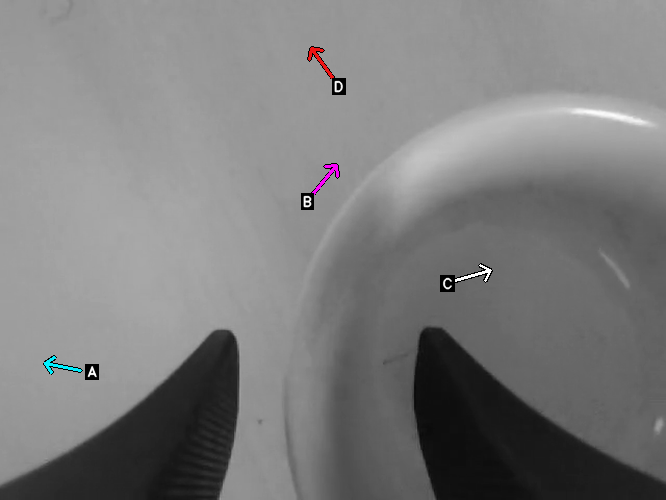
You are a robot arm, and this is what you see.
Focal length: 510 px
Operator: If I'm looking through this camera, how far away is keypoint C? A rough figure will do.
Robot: about 6 in
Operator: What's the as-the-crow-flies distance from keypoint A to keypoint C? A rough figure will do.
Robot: about 5 in
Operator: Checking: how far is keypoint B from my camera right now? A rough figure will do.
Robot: about 6 in
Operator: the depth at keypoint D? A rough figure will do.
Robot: about 7 in
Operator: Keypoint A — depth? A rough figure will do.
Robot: about 6 in
